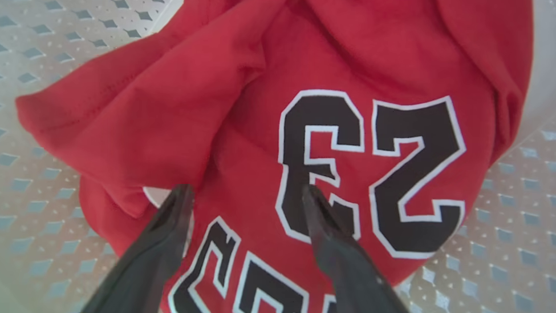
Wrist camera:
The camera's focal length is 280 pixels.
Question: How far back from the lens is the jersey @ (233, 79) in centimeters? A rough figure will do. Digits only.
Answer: 13

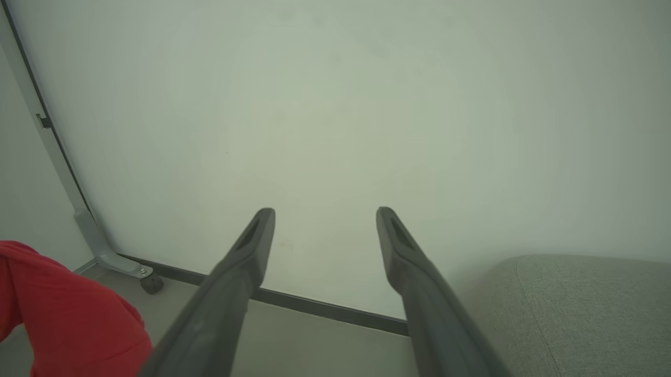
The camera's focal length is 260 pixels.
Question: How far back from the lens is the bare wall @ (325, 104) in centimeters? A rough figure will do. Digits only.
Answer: 43

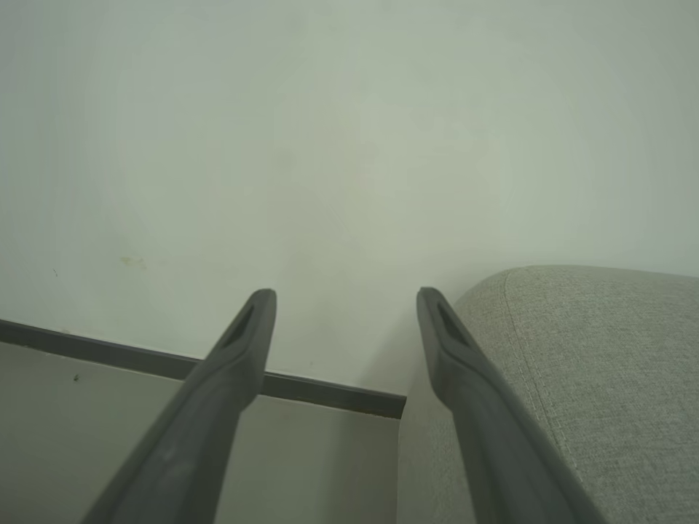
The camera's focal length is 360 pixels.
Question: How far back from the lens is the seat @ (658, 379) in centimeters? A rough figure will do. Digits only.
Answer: 17

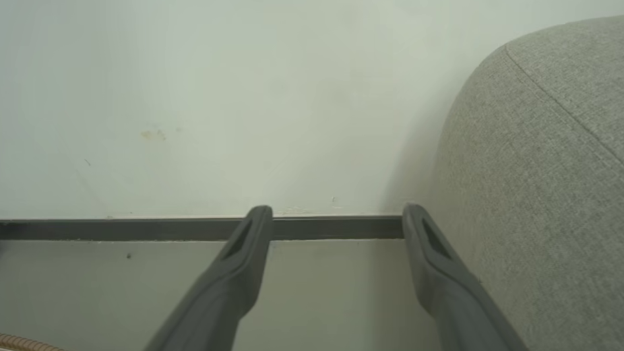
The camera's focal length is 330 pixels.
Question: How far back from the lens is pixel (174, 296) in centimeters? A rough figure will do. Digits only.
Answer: 51

